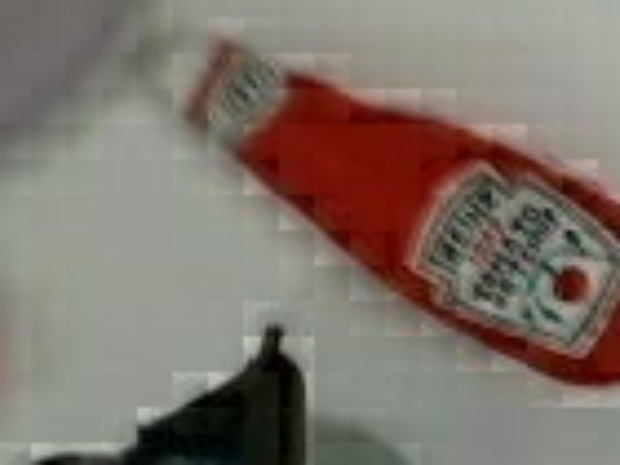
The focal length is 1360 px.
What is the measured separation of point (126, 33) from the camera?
1.762ft

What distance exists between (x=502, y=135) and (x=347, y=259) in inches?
3.06

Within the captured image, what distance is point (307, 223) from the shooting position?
53.6 cm

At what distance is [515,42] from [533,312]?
11.3cm

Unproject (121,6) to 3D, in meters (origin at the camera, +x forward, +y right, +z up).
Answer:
(0.532, -0.074, 0.089)

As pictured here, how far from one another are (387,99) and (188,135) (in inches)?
3.14

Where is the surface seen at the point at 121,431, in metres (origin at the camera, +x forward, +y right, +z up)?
(0.538, -0.073, -0.077)

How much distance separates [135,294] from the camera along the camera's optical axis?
1.768 ft

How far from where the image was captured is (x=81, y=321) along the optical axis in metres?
0.540

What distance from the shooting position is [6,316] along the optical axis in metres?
0.541

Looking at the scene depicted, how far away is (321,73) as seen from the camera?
0.532 meters

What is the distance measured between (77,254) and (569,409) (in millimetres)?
200

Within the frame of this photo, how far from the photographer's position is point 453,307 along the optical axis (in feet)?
1.612

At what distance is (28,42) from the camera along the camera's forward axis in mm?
524

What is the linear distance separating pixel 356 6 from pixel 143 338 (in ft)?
0.507

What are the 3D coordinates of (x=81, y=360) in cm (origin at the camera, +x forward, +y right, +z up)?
(54.0, -8.9, -5.0)

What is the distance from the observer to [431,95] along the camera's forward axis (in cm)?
52.9

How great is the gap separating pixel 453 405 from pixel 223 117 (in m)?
0.142
